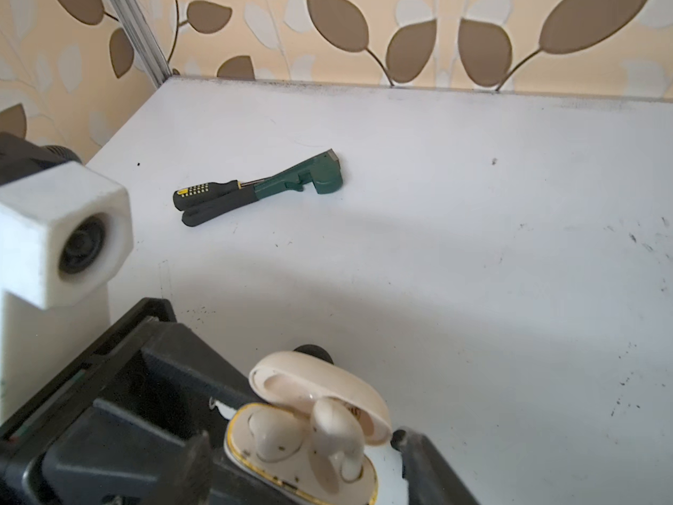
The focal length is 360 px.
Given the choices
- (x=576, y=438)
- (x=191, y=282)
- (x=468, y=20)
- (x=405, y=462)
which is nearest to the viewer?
(x=405, y=462)

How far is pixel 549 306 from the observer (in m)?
0.352

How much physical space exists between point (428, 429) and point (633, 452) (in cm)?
14.3

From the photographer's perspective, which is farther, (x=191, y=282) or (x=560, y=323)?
(x=191, y=282)

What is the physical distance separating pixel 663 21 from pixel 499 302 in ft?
1.243

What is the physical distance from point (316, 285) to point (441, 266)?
0.134m

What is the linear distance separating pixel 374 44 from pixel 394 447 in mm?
534

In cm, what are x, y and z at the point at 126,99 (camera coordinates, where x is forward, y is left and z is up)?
(72.0, 44.3, 30.3)

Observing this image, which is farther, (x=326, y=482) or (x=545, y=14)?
(x=545, y=14)

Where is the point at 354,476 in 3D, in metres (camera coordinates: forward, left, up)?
(0.119, -0.006, -0.069)

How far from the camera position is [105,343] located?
149 millimetres

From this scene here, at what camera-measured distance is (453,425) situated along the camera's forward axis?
306mm

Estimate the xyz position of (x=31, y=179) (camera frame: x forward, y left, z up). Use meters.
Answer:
(0.091, 0.084, 0.019)

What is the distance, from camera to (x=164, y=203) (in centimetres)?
51.0

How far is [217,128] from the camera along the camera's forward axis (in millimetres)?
599

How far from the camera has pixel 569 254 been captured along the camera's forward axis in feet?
1.244

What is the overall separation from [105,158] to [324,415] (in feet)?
2.164

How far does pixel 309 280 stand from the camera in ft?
1.320

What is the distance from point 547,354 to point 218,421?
0.942ft

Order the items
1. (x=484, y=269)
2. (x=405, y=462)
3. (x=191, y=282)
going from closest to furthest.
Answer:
(x=405, y=462)
(x=484, y=269)
(x=191, y=282)

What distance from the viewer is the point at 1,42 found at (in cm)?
50.7

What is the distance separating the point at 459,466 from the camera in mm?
289

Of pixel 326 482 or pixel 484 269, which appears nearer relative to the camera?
pixel 326 482
